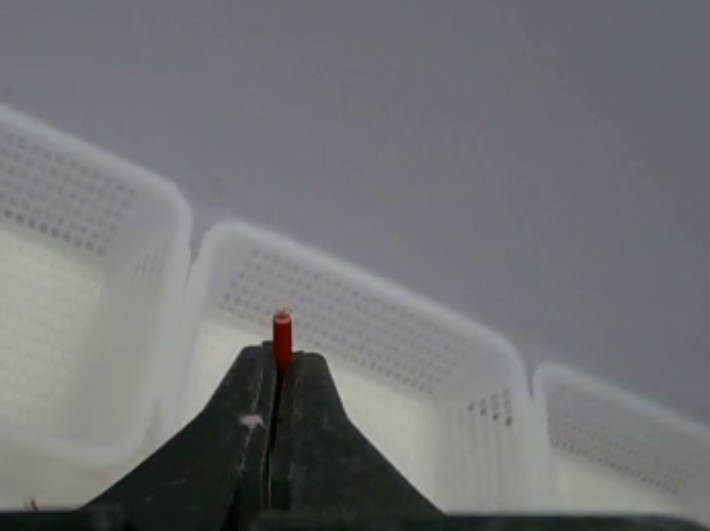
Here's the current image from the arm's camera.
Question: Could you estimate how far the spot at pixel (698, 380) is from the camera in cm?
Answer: 85.5 cm.

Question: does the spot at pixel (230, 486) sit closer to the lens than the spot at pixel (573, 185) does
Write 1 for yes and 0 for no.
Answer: 1

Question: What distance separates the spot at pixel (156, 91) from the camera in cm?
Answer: 60.3 cm.

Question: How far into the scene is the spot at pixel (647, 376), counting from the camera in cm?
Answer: 85.7 cm.

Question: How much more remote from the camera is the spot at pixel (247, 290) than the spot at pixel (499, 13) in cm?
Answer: 18.5 cm.

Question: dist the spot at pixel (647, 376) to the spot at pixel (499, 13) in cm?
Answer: 47.3 cm.

